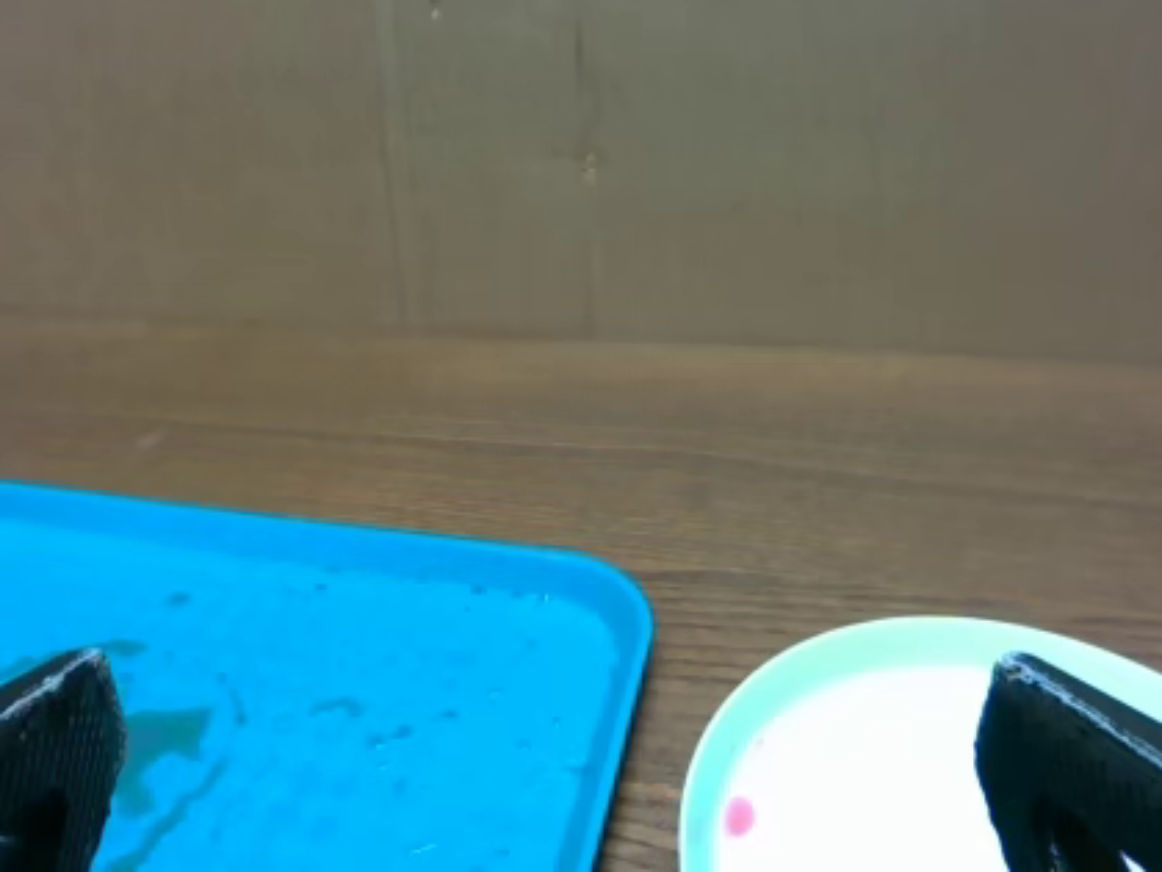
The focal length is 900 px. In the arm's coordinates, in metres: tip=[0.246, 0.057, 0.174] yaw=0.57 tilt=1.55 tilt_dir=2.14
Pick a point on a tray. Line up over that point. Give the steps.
Tray: pixel (377, 679)
Going straight down, the gripper lands: below the image
Gap right in the image ≈ -0.081 m
Gap up in the image ≈ 0.198 m
Image right, in the arm's axes = (cos(yaw), sin(yaw)) = (cos(0.57), sin(0.57)) = (0.842, 0.540)
Image up, in the arm's axes = (-sin(yaw), cos(yaw)) = (-0.540, 0.842)
Move = gap right * image right + gap up * image up = -0.081 * (0.842, 0.540) + 0.198 * (-0.540, 0.842) = (-0.175, 0.123) m
Target = tip + move = (0.246, 0.057) + (-0.175, 0.123) = (0.071, 0.180) m
Length of the move = sqrt((-0.175)^2 + 0.123^2) = 0.214 m
Lined up before moving (within 0.02 m)? 0.214 >= 0.02, so no
